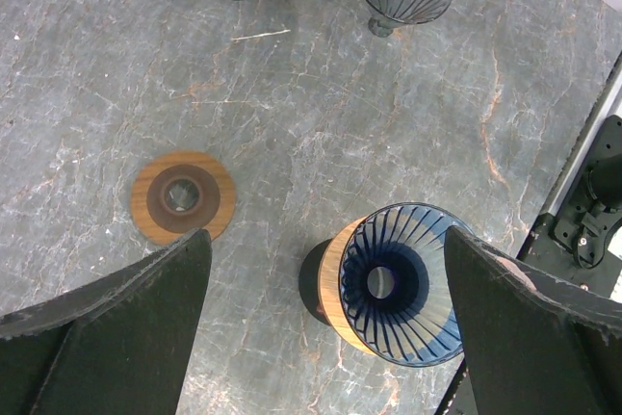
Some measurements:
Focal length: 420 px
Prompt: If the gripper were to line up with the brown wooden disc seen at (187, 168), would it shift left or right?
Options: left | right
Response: left

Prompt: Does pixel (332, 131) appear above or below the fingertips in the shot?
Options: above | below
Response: above

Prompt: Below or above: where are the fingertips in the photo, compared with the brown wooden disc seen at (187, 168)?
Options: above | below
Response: below

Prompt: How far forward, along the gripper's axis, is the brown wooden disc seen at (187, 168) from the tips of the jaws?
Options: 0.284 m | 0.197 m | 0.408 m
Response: 0.197 m

